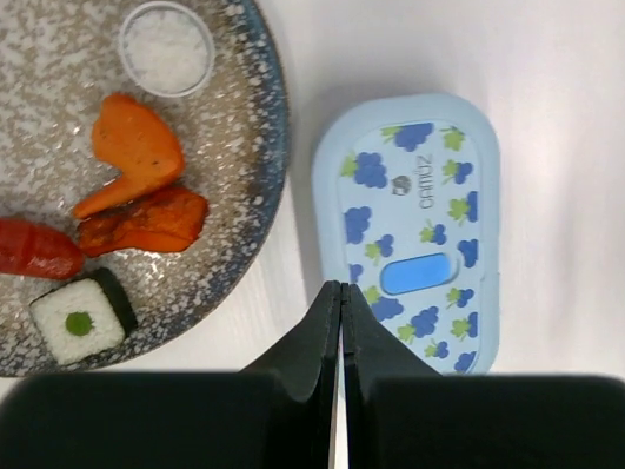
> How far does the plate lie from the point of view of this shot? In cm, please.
22.6 centimeters
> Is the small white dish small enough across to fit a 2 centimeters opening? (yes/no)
no
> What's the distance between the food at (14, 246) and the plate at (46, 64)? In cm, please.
9.3 centimeters
